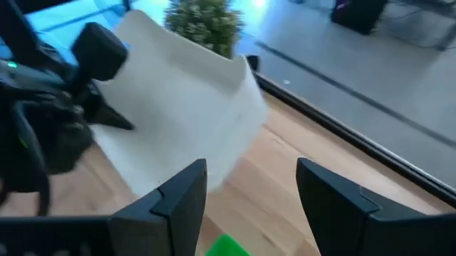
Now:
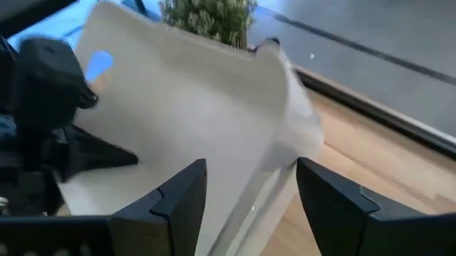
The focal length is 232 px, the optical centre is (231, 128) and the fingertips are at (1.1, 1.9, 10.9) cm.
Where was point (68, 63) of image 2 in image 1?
[119, 42]
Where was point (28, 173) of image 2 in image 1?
[74, 106]
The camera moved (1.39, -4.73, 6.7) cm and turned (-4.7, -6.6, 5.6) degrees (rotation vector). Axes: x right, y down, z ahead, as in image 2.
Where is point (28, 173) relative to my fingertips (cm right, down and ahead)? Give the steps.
Match in image 1: (74, 106)
Lens distortion: small
Without the rotation = (74, 106) rotated by (4.7, 6.6, -5.6) degrees = (107, 102)
Disparity in x = 107 - 28 = 79 px
Pixels from centre = 107 - 231 = -124 px
Depth = (focal length · move right - pixels from centre · move ahead) / disparity = (232 · 1.39 - (-124) · 6.7) / 79 = (322.48 - (-830.8)) / 79 = 1153.28 / 79 = 14.6 cm
Right of the camera ≈ -13.0 cm
Down from the camera ≈ 2.9 cm
From the fingertips = (right, down, depth) - fingertips = (-13.0, 2.9, 14.6) - (1.1, 1.9, 10.9) = (-14.1, 1.0, 3.7) cm
Between the fingers? no
